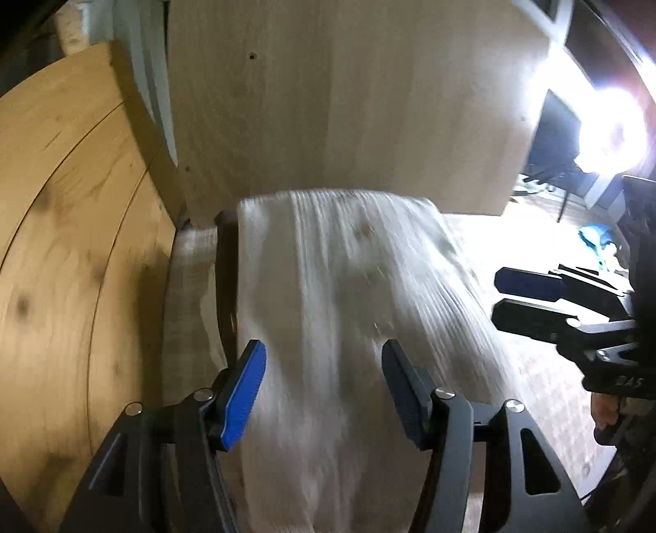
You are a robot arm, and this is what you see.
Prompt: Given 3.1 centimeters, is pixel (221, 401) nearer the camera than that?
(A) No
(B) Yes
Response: A

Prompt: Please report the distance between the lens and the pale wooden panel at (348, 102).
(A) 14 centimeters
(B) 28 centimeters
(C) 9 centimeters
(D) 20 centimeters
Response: B

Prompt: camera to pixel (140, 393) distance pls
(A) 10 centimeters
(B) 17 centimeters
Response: B

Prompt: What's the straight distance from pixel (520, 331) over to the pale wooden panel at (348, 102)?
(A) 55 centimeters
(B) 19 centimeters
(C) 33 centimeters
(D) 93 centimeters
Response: C

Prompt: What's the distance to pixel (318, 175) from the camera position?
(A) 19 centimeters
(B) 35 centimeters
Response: B

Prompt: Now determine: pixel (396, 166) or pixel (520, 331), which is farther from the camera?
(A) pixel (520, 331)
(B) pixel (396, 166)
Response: B

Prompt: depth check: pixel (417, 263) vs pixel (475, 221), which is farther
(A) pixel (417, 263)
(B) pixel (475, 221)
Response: B

